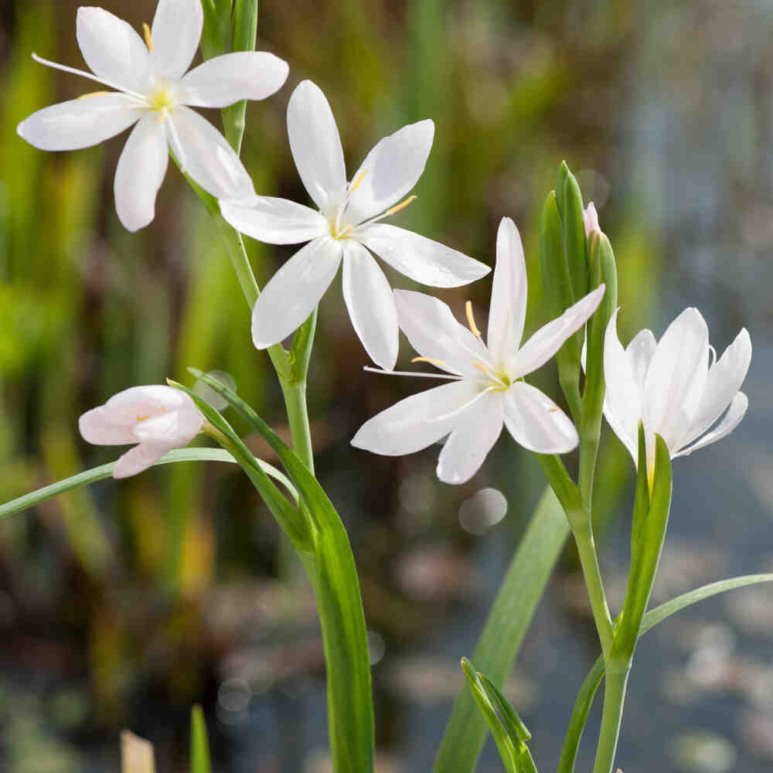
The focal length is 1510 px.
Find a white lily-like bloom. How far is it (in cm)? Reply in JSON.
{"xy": [345, 231], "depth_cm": 28.7}
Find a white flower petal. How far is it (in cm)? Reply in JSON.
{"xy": [621, 391], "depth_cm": 28.2}
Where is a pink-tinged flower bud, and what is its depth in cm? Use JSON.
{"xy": [143, 425], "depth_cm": 28.2}
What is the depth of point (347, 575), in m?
0.31
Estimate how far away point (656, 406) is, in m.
0.29
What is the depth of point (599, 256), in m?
0.29
